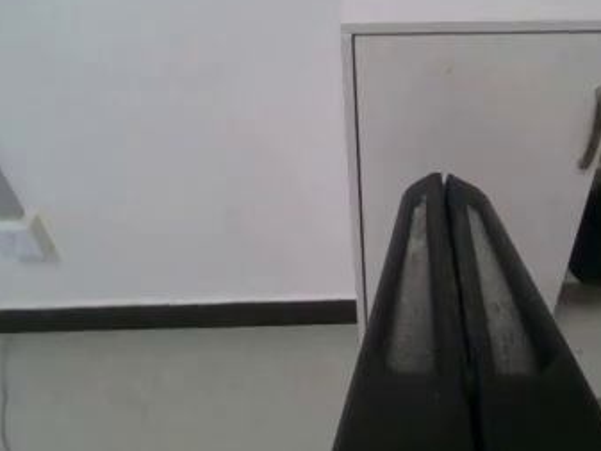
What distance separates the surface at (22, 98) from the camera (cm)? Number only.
83

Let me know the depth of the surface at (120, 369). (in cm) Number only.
110

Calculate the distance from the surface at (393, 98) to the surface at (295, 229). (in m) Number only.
0.50

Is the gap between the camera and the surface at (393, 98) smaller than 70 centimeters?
Yes

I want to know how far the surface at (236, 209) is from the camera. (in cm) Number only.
94

